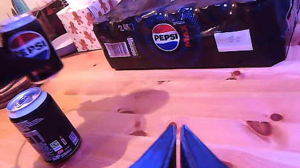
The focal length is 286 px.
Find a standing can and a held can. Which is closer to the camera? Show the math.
Standing can: pixel (43, 124), depth ≈ 42.4 cm
Held can: pixel (30, 47), depth ≈ 47.3 cm
Depths: 42.4 < 47.3
Closer: standing can
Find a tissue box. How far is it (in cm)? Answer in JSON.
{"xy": [82, 9], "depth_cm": 73.8}
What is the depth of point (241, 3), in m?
0.438
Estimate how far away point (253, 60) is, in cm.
48.4
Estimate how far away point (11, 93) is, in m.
0.705
